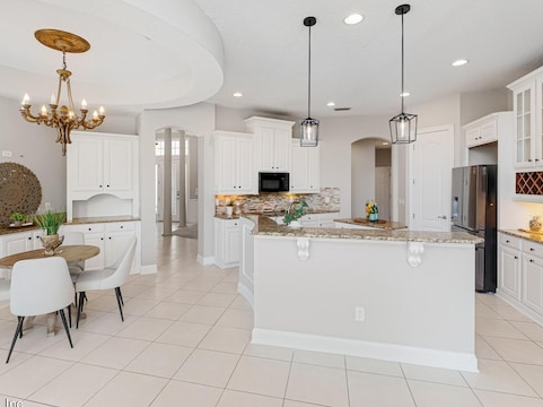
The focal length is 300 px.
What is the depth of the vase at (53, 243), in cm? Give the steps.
Edges: (39, 239), (64, 239)
Physical size ~ 26.0 cm
Apparent size = 64 - 39 = 25 px
Depth = focal length * physical size / apparent size = 300 * 26.0 / 25 = 312.0 cm
